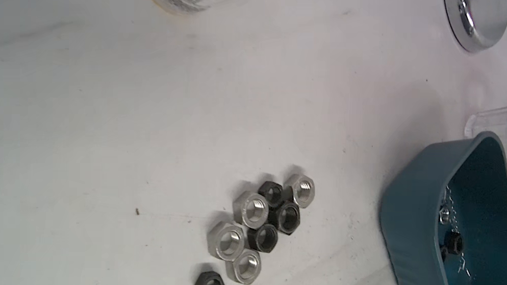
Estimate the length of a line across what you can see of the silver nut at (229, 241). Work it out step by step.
Actual span ~ 2.8 cm
Edge pixels: (207, 237), (245, 245)
Span in the image = sqrt((245 - 207)**2 + (245 - 237)**2) = 39 px
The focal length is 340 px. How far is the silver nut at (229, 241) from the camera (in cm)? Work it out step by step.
Depth = focal length * actual span / span in the image = 340 * 2.8 / 39 = 24.4 cm
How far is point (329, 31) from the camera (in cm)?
30.4
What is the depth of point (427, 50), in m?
0.398
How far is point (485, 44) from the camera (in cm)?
44.3
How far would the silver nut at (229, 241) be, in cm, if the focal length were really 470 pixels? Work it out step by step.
Depth = focal length * actual span / span in the image = 470 * 2.8 / 39 = 33.7 cm
